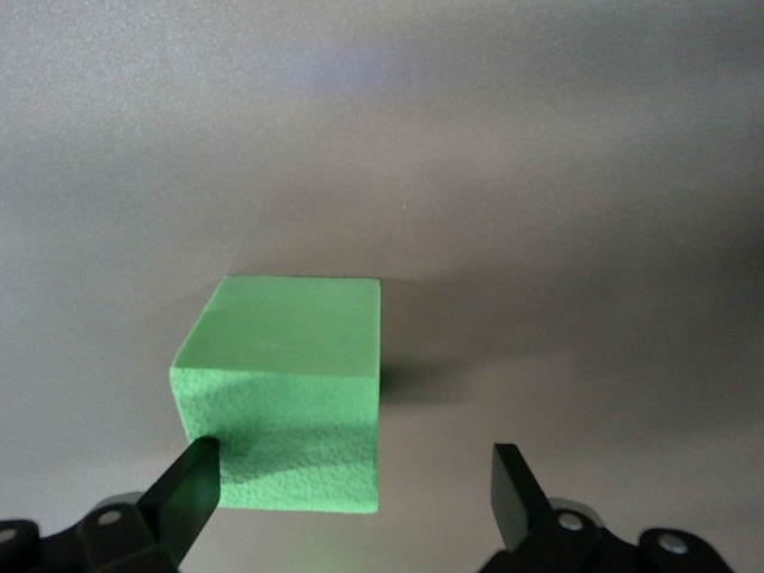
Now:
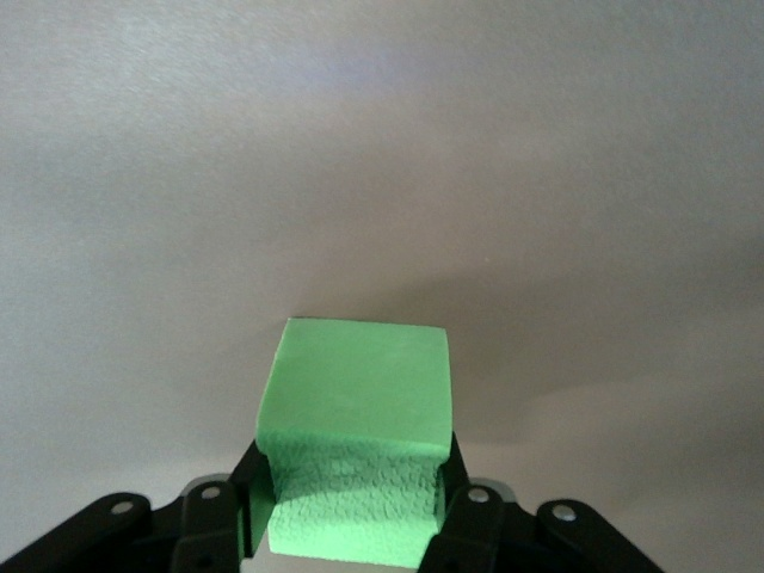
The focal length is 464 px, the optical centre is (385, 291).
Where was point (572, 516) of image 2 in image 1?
on the gripper
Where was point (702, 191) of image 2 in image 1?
[603, 143]
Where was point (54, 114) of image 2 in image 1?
out of view
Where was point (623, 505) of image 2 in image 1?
[542, 463]
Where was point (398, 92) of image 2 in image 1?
[313, 28]
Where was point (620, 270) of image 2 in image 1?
[531, 221]
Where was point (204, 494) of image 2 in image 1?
on the gripper
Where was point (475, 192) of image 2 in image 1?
[391, 136]
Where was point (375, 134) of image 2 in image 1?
[291, 71]
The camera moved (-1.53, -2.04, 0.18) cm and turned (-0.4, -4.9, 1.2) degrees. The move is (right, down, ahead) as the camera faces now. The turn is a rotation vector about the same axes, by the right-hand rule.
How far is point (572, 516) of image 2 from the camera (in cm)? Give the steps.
Match in image 1: it moves with the camera, so can't triangulate
Depth ~ 10.4 cm
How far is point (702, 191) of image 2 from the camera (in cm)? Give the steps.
Match in image 1: (603, 143)
Lens distortion: small
Corrected for the turn = (603, 143) rotated by (0.4, 4.9, -1.2) degrees = (651, 127)
Parallax in y = 127 - 191 = -64 px
Pixels from centre = 127 - 291 = -164 px
Depth = (focal length * move down - pixels from centre * move ahead) / parallax = (464 * (-2.04) - (-164) * 0.18) / (-64) = (-946.56 - (-29.52)) / (-64) = -917.04 / (-64) = 14.3 cm
